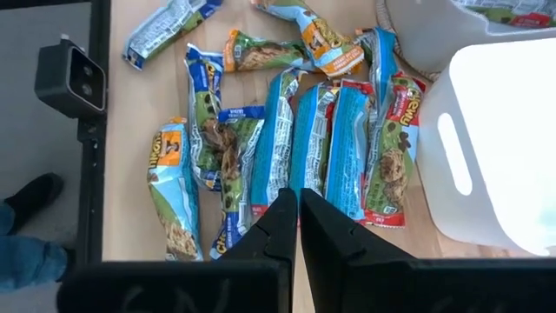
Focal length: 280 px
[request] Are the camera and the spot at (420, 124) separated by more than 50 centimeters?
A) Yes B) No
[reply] B
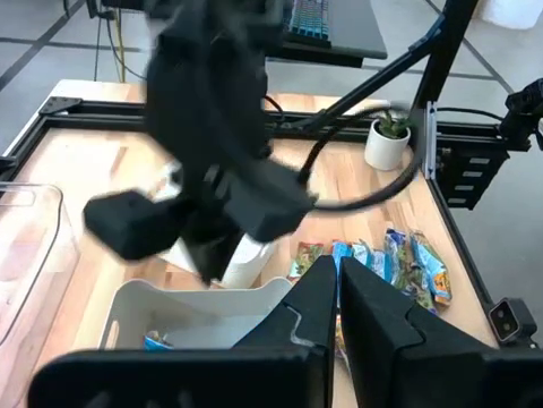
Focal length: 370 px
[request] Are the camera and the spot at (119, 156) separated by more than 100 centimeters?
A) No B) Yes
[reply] A
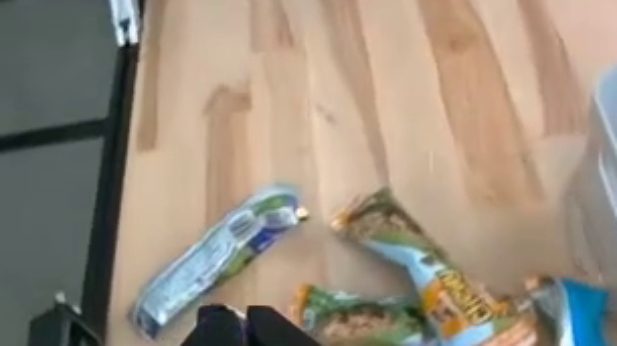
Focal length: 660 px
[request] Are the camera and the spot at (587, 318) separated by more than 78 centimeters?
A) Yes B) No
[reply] B
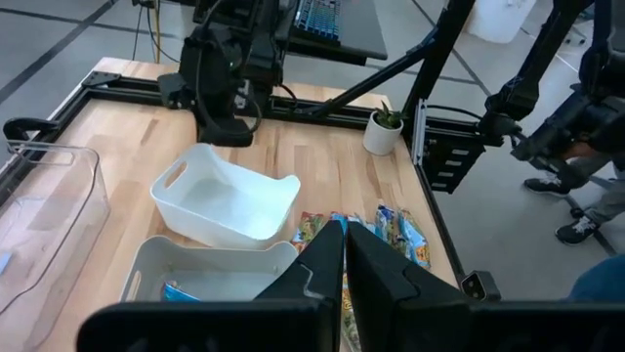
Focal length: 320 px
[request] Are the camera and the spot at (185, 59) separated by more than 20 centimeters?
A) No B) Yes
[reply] B
